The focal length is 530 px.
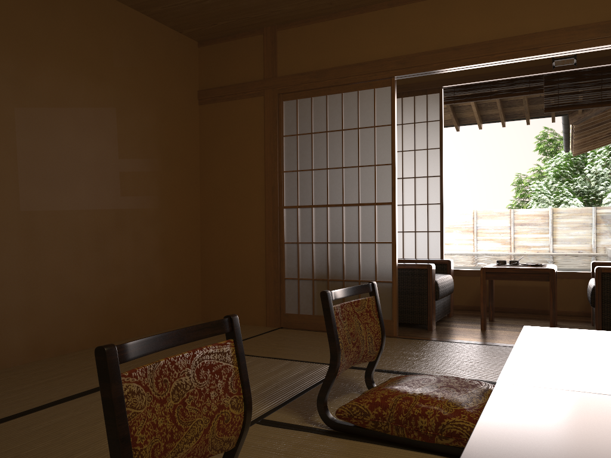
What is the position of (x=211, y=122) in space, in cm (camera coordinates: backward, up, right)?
(-467, 103, -83)

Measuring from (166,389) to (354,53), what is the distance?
3.42m

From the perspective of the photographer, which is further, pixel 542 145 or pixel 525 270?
pixel 542 145

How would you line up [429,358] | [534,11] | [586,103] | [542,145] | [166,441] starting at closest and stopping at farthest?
[166,441]
[429,358]
[534,11]
[586,103]
[542,145]

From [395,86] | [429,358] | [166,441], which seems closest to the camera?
[166,441]

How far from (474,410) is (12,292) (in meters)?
2.68

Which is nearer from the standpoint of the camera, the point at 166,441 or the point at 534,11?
the point at 166,441

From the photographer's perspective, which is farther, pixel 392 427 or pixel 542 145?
pixel 542 145

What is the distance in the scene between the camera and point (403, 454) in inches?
72.4

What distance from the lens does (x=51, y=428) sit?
6.95 feet

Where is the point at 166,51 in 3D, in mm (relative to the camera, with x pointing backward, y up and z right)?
(-4360, 1550, -1143)

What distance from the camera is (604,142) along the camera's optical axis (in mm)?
8964

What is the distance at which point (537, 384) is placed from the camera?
1431mm

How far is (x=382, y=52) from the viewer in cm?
396

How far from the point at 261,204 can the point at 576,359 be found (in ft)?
10.1

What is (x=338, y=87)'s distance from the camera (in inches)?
164

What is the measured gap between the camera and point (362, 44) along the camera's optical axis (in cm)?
404

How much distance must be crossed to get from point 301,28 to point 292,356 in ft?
8.57

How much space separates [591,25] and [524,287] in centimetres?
255

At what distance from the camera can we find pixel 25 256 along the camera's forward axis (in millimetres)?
3222

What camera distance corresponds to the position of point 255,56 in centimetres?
446

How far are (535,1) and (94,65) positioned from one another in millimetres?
3019

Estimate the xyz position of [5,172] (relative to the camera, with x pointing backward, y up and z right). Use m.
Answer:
(-3.10, 0.39, -1.76)
